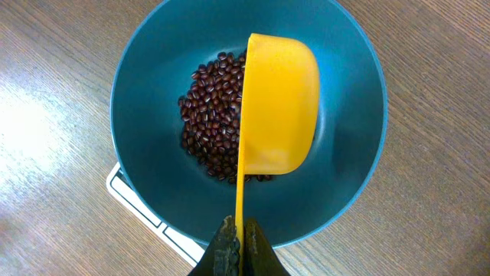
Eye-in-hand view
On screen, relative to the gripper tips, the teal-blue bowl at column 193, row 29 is higher.
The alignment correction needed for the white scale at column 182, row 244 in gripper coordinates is 60 millimetres left and 128 millimetres down.
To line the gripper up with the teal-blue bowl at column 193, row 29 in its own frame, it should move 37 millimetres left and 68 millimetres up.
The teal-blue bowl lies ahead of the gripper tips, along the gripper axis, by 128 millimetres.
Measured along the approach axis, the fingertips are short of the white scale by 107 millimetres.
